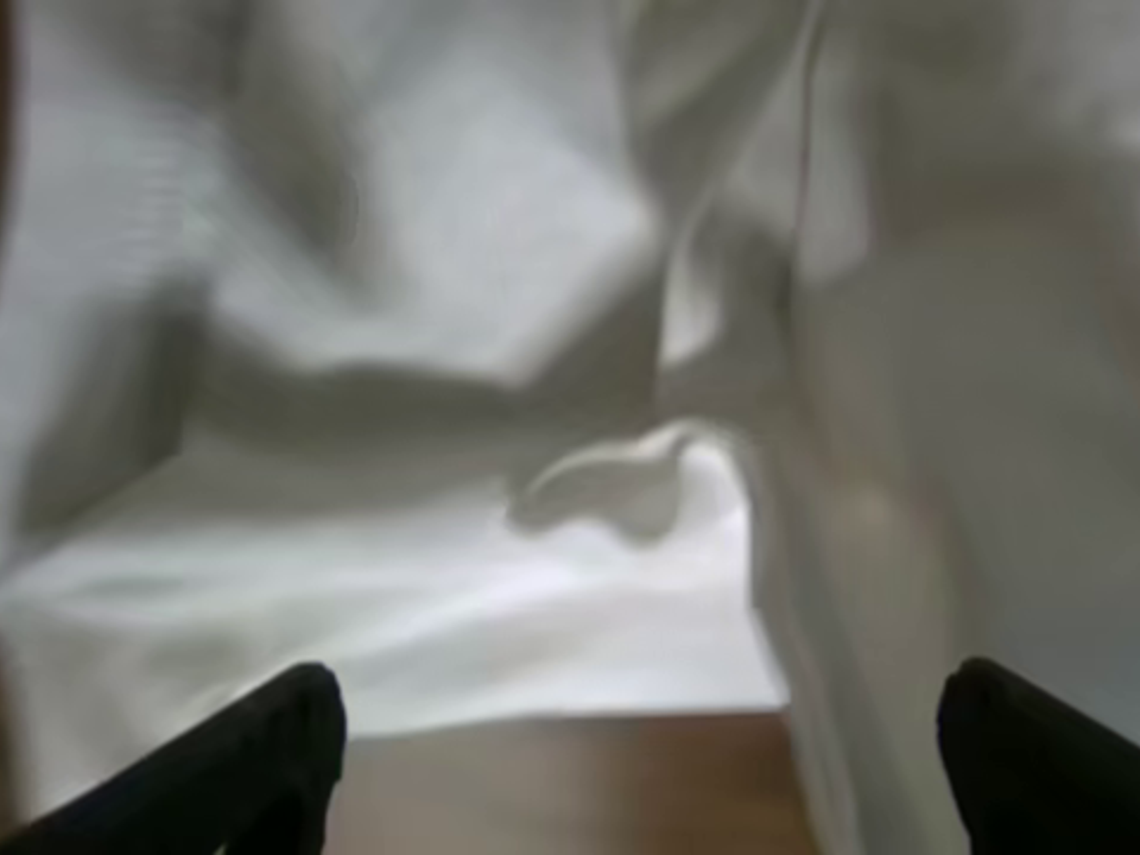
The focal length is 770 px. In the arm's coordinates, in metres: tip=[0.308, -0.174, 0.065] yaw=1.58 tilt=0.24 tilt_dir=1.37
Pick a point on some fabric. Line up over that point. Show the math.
Fabric: pixel (547, 319)
Going straight down, the gripper lands at: (562, 449)
Error right in the picture ≈ -0.001 m
Error up in the picture ≈ 0.024 m
Picture right, in the arm's axes = (cos(yaw), sin(yaw)) = (cos(1.58), sin(1.58)) = (-0.009, 1.000)
Picture up, in the arm's axes = (-sin(yaw), cos(yaw)) = (-1.000, -0.009)
Move = error right × picture right + error up × picture up = -0.001 × (-0.009, 1.000) + 0.024 × (-1.000, -0.009) = (-0.024, -0.001) m
Target = tip + move = (0.308, -0.174) + (-0.024, -0.001) = (0.284, -0.175) m
Length of the move = √((-0.024)² + (-0.001)²) = 0.024 m
Lined up already (within 0.02 m)? 0.024 ≥ 0.02, so no
